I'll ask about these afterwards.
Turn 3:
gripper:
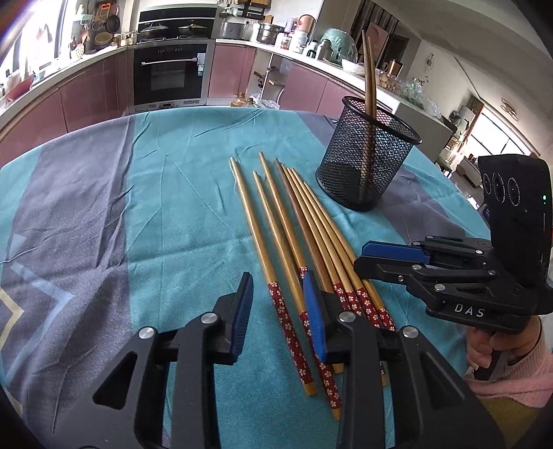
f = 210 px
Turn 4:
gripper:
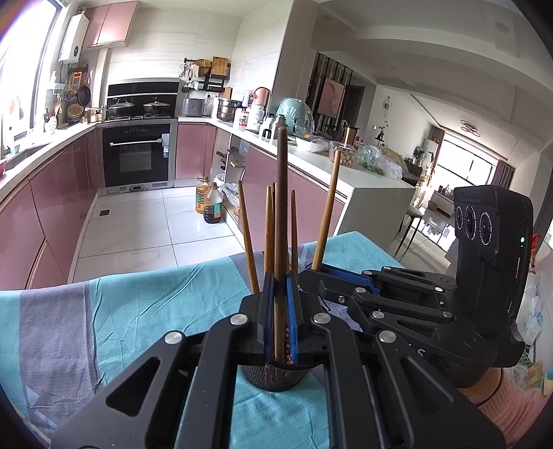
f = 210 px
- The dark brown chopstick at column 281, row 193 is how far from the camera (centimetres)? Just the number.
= 11.0
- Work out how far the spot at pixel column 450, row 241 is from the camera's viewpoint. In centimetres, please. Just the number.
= 315.8
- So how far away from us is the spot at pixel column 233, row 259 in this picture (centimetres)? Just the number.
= 38.7
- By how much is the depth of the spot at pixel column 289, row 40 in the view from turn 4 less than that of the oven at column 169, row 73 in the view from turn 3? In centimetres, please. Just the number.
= 20.7
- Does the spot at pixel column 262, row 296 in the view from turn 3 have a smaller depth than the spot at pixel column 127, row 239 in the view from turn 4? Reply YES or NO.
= YES.
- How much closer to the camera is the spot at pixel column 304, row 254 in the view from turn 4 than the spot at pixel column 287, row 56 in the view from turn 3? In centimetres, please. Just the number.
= 54.8
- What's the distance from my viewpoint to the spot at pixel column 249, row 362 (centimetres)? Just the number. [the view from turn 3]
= 10.0
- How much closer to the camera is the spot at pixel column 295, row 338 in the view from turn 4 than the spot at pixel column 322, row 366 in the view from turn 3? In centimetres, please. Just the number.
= 3.4
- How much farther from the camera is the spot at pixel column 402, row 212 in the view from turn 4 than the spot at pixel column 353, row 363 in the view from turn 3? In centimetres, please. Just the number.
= 100.4
